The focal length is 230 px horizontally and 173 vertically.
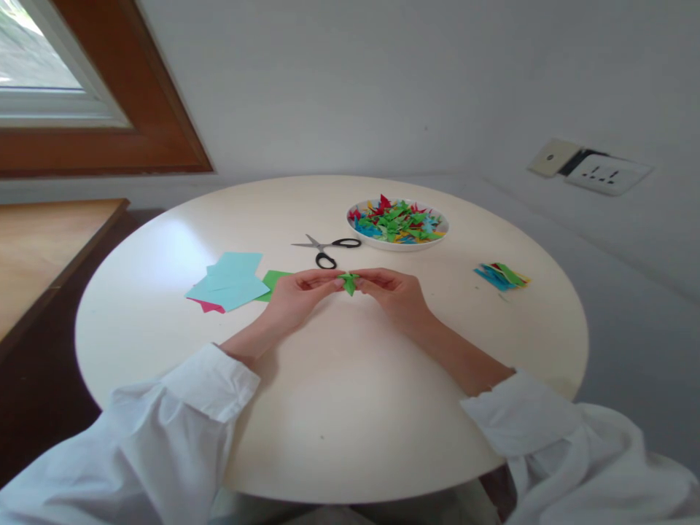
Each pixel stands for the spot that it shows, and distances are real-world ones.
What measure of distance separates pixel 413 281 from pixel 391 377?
5.57 inches

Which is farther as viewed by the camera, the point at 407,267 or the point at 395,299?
the point at 407,267

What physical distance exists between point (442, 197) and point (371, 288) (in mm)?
482

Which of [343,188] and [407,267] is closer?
[407,267]

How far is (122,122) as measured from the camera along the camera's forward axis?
48.7 centimetres

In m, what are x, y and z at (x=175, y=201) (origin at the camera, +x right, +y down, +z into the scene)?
(-0.484, -0.223, 0.622)

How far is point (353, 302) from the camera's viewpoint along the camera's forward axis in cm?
33.5

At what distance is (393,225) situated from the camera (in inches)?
16.44

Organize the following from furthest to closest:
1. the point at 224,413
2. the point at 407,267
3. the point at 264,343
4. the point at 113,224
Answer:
the point at 113,224
the point at 407,267
the point at 264,343
the point at 224,413

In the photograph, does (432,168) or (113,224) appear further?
(432,168)

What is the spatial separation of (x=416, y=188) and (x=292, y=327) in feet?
1.891

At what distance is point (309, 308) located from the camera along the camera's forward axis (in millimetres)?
261

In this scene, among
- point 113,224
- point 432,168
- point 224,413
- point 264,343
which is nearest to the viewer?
point 224,413

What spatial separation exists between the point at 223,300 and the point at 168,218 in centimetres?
32.3

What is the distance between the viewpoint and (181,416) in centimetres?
17.5

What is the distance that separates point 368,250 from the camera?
429 millimetres

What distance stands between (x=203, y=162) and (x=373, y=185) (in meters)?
0.445

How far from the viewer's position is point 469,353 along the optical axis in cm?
24.6

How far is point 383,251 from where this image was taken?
432 mm

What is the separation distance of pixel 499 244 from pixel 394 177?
19.53 inches

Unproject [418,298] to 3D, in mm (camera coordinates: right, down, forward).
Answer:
(79, 55, 275)

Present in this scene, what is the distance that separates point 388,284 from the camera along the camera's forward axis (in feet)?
1.017

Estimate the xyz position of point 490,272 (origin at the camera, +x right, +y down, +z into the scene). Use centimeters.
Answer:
(23.6, 2.3, 40.6)
